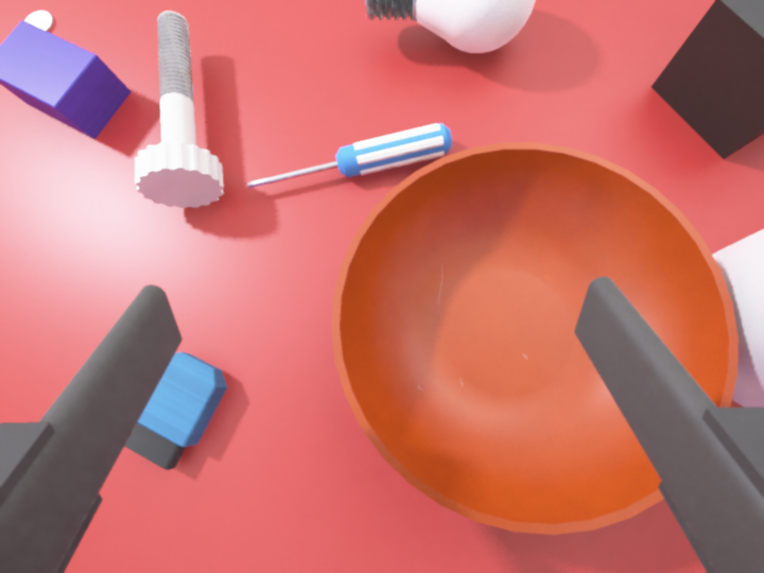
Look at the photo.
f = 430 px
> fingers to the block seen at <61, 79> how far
It's 22.4 cm.
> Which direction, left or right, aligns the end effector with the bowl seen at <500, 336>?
The bowl? right.
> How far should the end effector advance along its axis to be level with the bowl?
5.5 cm more.
